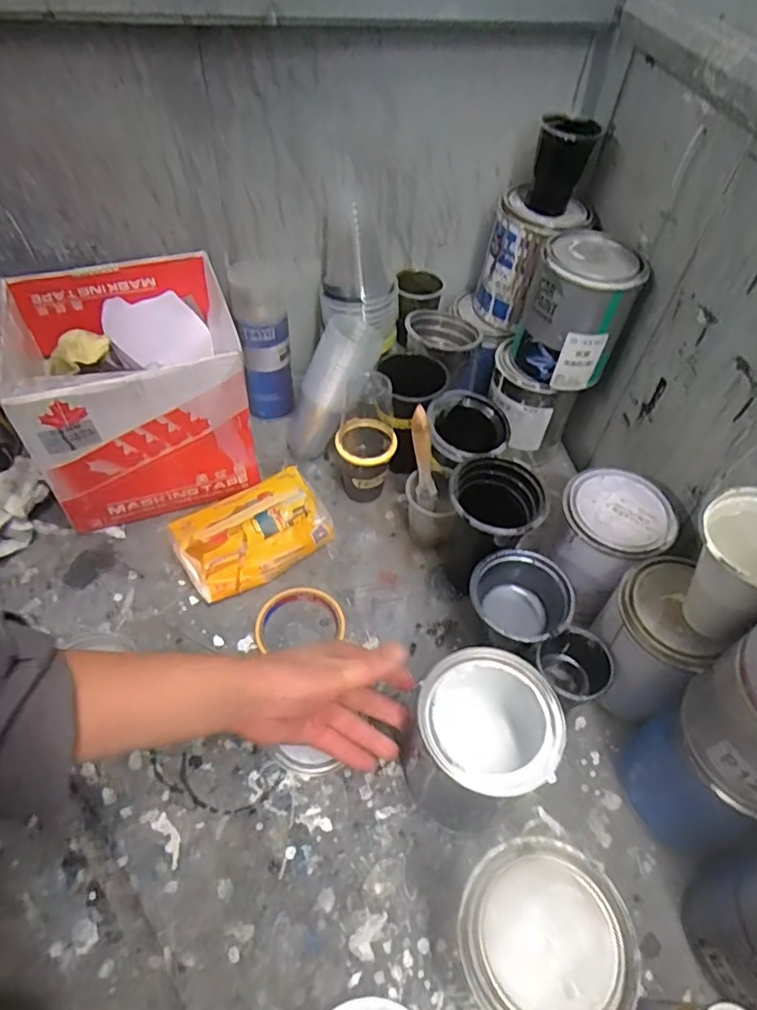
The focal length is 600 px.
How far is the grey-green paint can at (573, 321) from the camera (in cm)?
65.0
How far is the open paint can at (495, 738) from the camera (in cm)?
50.0
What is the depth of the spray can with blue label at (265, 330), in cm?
74.6
